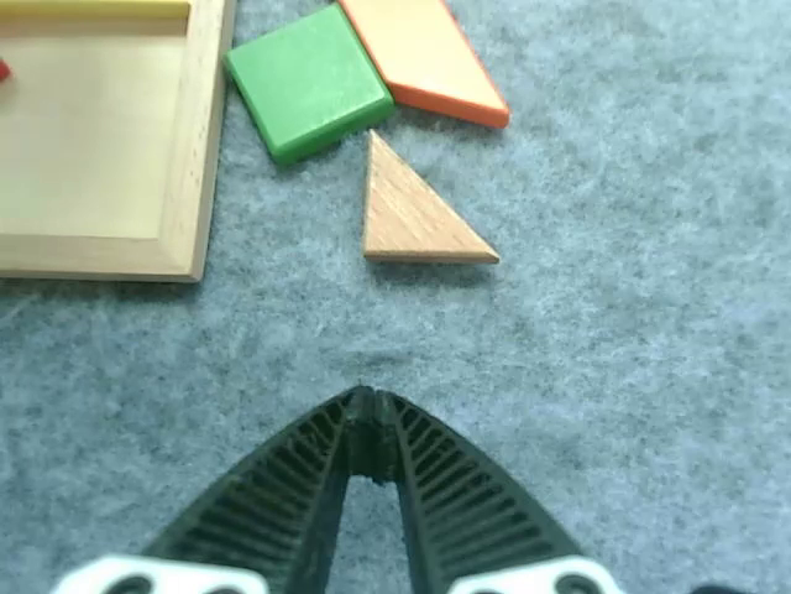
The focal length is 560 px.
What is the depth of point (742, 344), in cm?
14.6
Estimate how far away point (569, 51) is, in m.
0.164
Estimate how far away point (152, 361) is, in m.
0.147
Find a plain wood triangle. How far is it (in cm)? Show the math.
Position in the image: (408, 217)
Edges: (372, 259), (437, 193)
Size in pixels = √((437 − 372)² + (259 − 193)²) = 93 px
True size ≈ 2.4 cm
Distance from the camera = focal length × true size / size in pixels = 560 × 2.4 / 93 = 14.5 cm
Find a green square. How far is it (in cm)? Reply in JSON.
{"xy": [310, 81], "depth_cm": 15.3}
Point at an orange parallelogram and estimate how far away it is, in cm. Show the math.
Position in the image: (427, 56)
Edges: (387, 84), (465, 37)
Size in pixels = √((465 − 387)² + (84 − 37)²) = 91 px
True size ≈ 2.6 cm
Distance from the camera = focal length × true size / size in pixels = 560 × 2.6 / 91 = 16.0 cm
